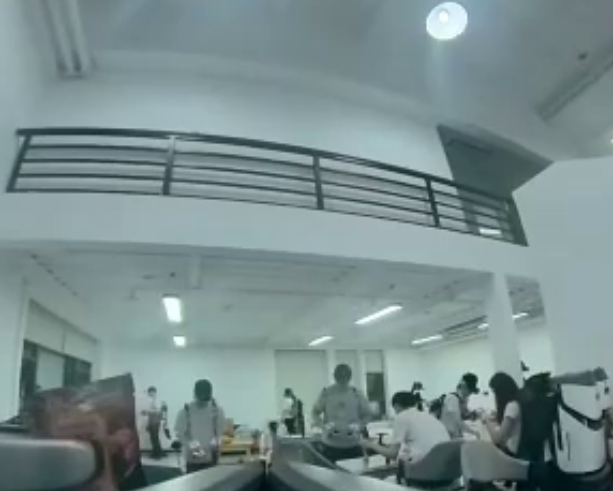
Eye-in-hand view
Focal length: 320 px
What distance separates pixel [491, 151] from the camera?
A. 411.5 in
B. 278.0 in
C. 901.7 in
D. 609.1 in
B. 278.0 in
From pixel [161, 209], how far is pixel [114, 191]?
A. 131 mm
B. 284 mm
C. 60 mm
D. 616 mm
D. 616 mm
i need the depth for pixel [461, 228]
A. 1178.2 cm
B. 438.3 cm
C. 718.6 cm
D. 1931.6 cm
B. 438.3 cm
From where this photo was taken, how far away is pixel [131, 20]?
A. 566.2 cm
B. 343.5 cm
B. 343.5 cm
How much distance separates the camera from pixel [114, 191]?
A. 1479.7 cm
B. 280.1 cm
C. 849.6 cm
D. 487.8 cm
B. 280.1 cm
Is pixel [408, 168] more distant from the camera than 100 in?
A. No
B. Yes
B. Yes
